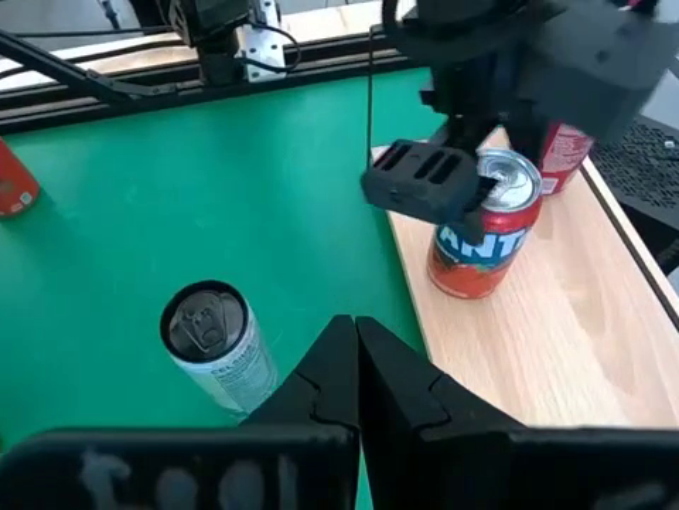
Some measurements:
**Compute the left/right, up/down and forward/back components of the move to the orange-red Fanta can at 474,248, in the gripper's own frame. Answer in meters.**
0.103 m to the right; 0.050 m down; 0.202 m forward.

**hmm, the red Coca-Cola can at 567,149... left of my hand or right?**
Right.

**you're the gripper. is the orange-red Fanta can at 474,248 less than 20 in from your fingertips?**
Yes.

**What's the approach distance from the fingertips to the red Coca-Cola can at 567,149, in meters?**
0.295 m.

